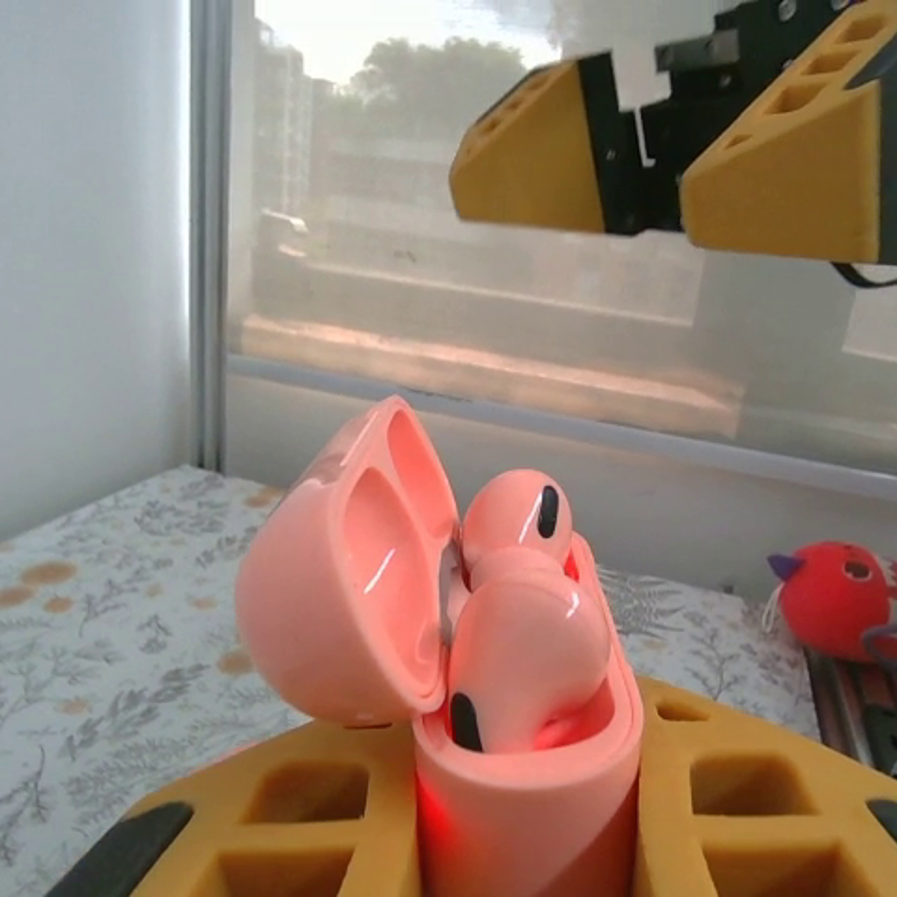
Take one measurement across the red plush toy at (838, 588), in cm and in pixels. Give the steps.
True span ≈ 9.7 cm
Endpoints: (818, 651), (853, 544)
Span in pixels = √((853 − 818)² + (651 − 544)²) = 113 px
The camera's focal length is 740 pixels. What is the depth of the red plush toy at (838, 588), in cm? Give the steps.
Distance = focal length × true span ÷ span in pixels = 740 × 9.7 ÷ 113 = 63.5 cm
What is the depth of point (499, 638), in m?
0.066
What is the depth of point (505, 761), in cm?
6.1
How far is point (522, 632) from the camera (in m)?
0.065
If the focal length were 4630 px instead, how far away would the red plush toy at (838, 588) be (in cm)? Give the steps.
Distance = focal length × true span ÷ span in pixels = 4630 × 9.7 ÷ 113 = 397.4 cm
